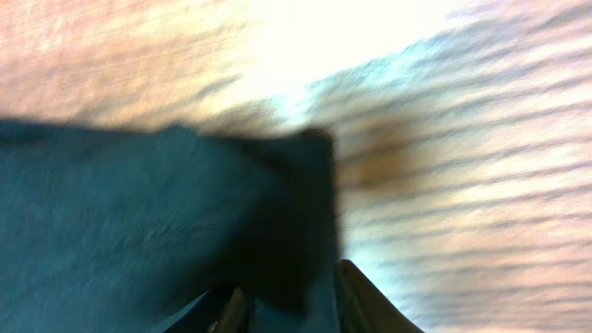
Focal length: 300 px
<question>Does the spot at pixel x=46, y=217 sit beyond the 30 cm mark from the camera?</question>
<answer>no</answer>
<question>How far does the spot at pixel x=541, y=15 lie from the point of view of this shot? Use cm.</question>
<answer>10.4 cm</answer>
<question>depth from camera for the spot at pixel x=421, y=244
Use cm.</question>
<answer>12.5 cm</answer>
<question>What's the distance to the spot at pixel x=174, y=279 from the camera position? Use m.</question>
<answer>0.156 m</answer>
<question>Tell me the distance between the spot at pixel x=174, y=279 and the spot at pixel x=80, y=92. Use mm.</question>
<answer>105 mm</answer>
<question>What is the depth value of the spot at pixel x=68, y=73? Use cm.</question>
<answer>14.6 cm</answer>
